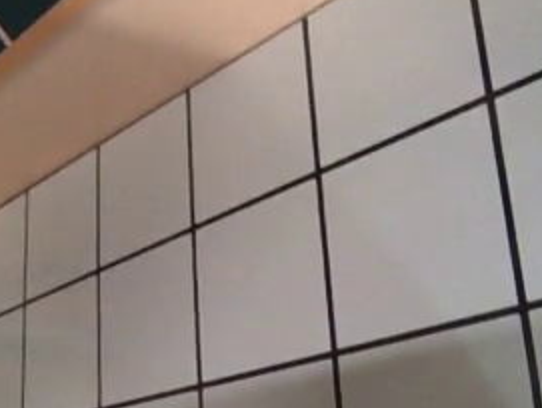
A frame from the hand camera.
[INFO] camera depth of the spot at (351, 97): 434 mm
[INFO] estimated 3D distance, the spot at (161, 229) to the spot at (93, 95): 102 mm
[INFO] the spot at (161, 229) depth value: 517 mm
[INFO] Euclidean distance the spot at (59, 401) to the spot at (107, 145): 191 mm
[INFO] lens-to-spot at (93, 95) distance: 536 mm
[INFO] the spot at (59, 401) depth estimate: 549 mm
